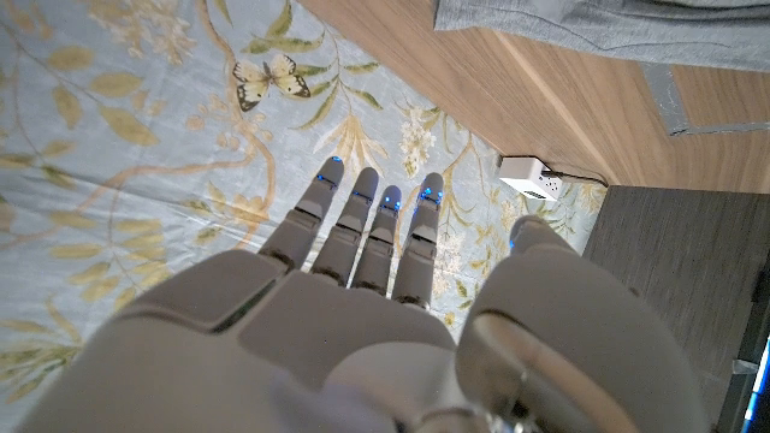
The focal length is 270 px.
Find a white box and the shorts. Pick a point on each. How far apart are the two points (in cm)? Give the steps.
White box: at (528, 181), depth ~ 53.5 cm
Shorts: at (603, 24), depth ~ 20.9 cm
Offset in the image plane ~ 12.8 cm
Depth offset = 53.5 - 20.9 = 32.6 cm
Distance = sqrt(offset in the image plane**2 + depth offset**2) = sqrt(12.8**2 + 32.6**2) = 35.0 cm
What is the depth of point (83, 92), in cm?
23.4
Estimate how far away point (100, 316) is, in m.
0.263
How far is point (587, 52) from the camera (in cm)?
25.7
